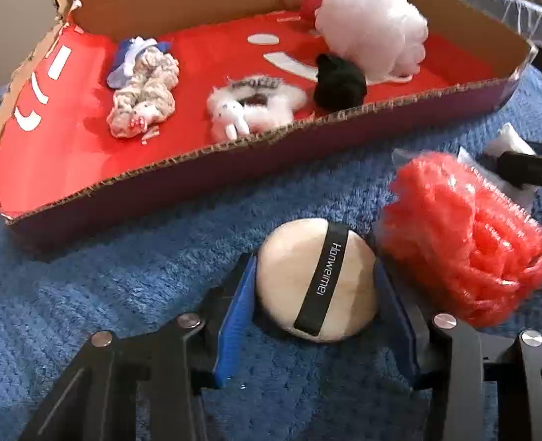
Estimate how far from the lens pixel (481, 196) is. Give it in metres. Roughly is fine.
0.09 m
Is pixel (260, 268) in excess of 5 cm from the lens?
yep
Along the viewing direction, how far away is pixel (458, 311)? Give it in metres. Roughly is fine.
0.09 m
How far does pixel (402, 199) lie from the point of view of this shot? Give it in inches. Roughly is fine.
4 in
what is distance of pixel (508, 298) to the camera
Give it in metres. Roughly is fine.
0.08 m
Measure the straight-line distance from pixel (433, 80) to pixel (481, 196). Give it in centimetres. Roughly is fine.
18 cm
